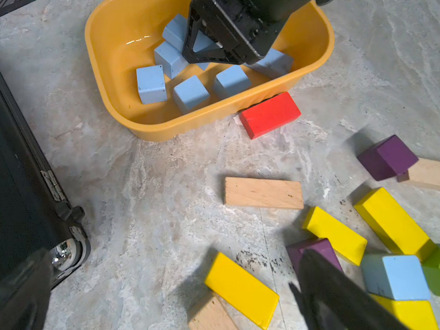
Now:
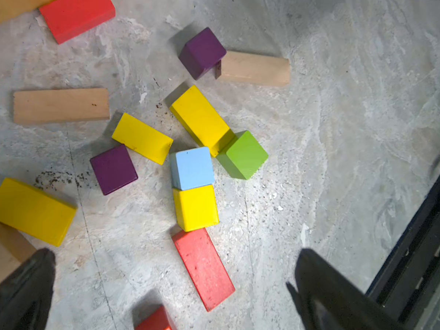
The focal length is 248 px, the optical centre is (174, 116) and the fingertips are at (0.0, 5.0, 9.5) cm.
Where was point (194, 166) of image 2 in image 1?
[405, 275]
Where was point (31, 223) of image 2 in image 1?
[242, 301]
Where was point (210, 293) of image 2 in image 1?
out of view
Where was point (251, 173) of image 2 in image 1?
out of view
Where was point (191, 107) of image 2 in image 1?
[383, 209]
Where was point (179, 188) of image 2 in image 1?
[388, 297]
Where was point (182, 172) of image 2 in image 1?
[392, 279]
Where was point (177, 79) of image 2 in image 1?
[358, 178]
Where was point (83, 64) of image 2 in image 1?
[271, 157]
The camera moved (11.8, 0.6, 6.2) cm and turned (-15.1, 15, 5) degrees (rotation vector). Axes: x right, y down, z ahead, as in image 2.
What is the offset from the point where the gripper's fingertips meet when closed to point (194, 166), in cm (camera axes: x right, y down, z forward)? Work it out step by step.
Same point in image 1: (405, 275)
Lens distortion: small
Without the rotation = (405, 275) rotated by (15.1, -15, -5) degrees = (297, 164)
Disparity in x = 297 - 194 = 103 px
Pixels from centre = 297 - 174 = 123 px
Depth = (focal length * move right - pixels from centre * move ahead) / disparity = (248 * 11.8 - 123 * 6.2) / 103 = (2926.4 - 762.6) / 103 = 2163.8 / 103 = 21.0 cm
Right of the camera ≈ 1.7 cm
Down from the camera ≈ 4.0 cm
Offset = (right, down, depth) - fingertips = (1.7, 4.0, 21.0) - (0.0, 5.0, 9.5) = (1.7, -1.0, 11.5) cm
Is that point where the fingertips would close? no
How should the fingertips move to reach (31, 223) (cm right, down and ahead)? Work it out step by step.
Same point in image 1: (242, 301)
Lens distortion: small
Without the rotation = (242, 301) rotated by (15.1, -15, -5) degrees = (181, 207)
Disparity in x = 181 - 31 = 150 px
Pixels from centre = 181 - 174 = 7 px
Depth = (focal length * move right - pixels from centre * move ahead) / disparity = (248 * 11.8 - 7 * 6.2) / 150 = (2926.4 - 43.4) / 150 = 2883 / 150 = 19.2 cm
Right of the camera ≈ -11.0 cm
Down from the camera ≈ 7.8 cm
Offset = (right, down, depth) - fingertips = (-11.0, 7.8, 19.2) - (0.0, 5.0, 9.5) = (-11.0, 2.8, 9.7) cm
Is that point where the fingertips would close? no
